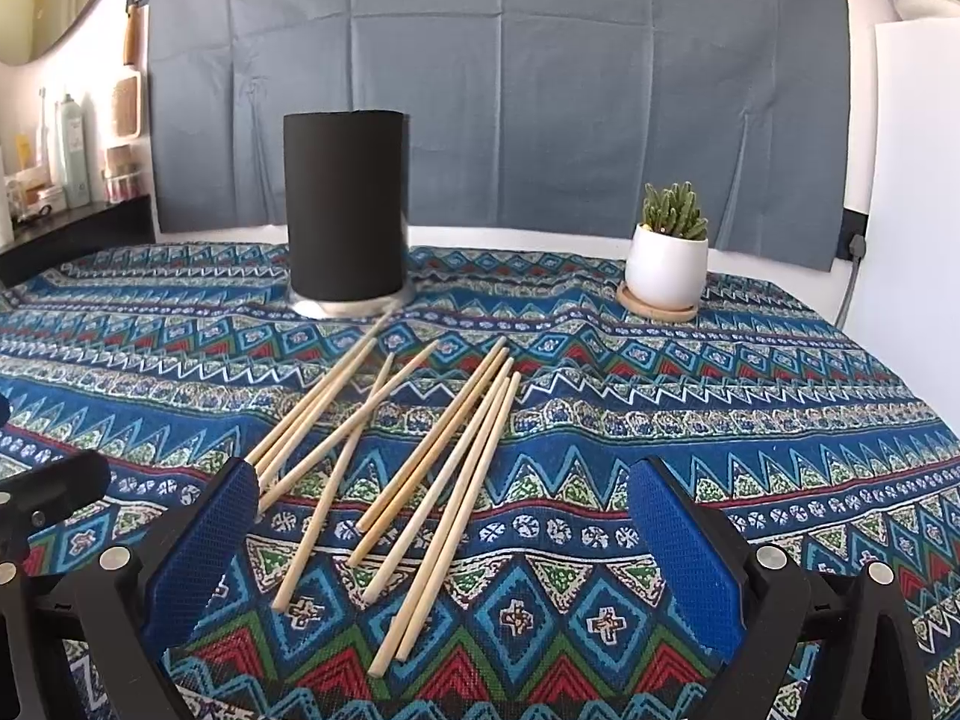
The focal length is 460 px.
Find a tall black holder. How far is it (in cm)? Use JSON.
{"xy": [345, 160], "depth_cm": 32.3}
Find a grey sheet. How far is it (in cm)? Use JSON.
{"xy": [577, 33], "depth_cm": 49.8}
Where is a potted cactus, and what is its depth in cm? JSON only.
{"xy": [668, 254], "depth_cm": 35.7}
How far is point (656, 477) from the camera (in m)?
0.095
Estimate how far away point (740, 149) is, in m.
0.524
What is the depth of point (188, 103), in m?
0.600
